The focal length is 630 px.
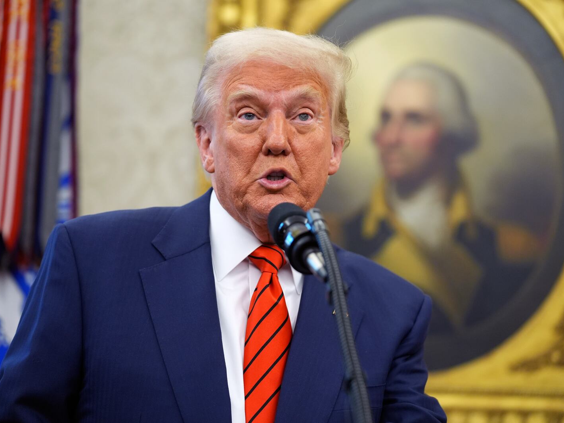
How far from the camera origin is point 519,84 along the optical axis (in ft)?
9.76

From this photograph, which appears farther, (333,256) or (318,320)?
(318,320)

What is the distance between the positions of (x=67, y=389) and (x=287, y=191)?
738 millimetres

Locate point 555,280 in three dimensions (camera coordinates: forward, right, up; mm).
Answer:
(2923, 1280, -323)

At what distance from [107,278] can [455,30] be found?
84.7 inches

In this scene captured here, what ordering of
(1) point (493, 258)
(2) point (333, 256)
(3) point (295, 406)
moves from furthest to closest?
(1) point (493, 258) > (3) point (295, 406) > (2) point (333, 256)

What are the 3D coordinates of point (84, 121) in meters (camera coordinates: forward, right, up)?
(3.23, -1.02, 0.46)

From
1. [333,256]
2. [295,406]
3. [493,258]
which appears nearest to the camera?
[333,256]

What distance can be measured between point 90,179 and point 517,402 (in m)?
2.35

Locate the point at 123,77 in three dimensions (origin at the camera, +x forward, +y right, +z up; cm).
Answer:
(323, -81, 69)

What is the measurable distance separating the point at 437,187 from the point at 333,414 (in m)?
1.63

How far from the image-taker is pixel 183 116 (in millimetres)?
3201

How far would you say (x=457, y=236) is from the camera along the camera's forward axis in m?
2.98

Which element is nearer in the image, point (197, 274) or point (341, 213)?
point (197, 274)

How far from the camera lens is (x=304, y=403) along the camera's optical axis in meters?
1.61

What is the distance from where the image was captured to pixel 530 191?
2.96 m

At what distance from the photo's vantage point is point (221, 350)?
159 cm

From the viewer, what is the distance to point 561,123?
2946mm

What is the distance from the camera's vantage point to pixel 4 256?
292 centimetres

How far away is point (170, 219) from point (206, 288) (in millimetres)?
287

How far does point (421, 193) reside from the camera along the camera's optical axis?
3.01m

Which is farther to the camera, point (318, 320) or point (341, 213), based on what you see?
point (341, 213)

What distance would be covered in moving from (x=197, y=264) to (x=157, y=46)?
72.1 inches
